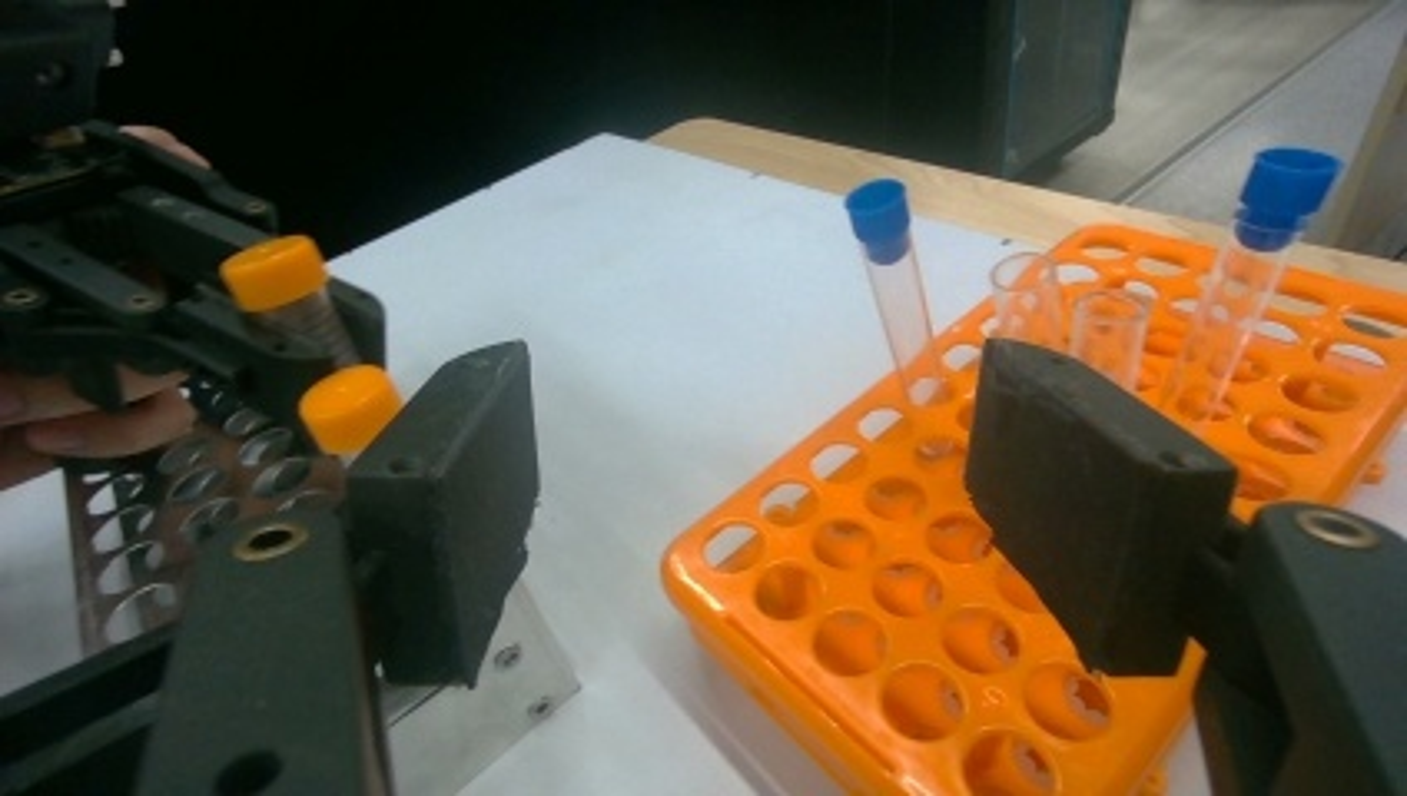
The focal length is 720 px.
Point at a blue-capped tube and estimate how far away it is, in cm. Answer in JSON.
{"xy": [1292, 174], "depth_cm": 15.9}
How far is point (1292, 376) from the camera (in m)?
0.22
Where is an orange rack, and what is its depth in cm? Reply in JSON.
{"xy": [847, 592], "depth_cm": 19.2}
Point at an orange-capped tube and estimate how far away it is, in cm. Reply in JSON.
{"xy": [277, 273], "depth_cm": 17.1}
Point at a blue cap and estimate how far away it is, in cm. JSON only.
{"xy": [877, 203], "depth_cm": 19.2}
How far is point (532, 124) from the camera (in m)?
0.89
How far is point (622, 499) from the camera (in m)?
0.30
